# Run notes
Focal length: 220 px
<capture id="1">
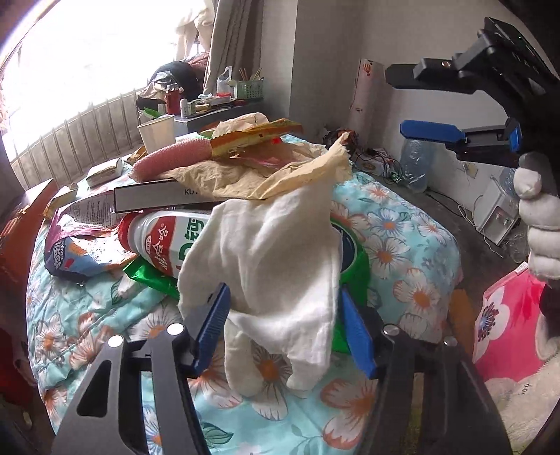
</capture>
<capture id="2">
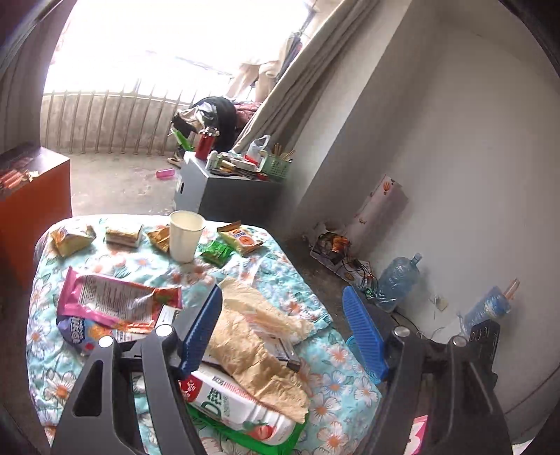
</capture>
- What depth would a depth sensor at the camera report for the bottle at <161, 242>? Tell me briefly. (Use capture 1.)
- Approximately 5.7 in.
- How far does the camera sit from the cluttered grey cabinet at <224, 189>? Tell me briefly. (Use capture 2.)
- The camera is 43.2 in from the cluttered grey cabinet at <224, 189>.
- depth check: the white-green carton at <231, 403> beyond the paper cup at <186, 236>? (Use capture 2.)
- no
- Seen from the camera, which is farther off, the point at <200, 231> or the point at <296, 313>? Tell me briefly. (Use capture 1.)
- The point at <200, 231> sits farther back.
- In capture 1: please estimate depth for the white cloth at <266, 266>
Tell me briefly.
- 4.9 in, roughly.
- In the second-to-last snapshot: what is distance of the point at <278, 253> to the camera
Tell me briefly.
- Maybe 4.9 in.
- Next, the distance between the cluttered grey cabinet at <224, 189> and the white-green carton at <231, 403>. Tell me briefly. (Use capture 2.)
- Straight line: 41.0 in.
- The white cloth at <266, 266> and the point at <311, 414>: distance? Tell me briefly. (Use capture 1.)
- The distance is about 4.6 in.
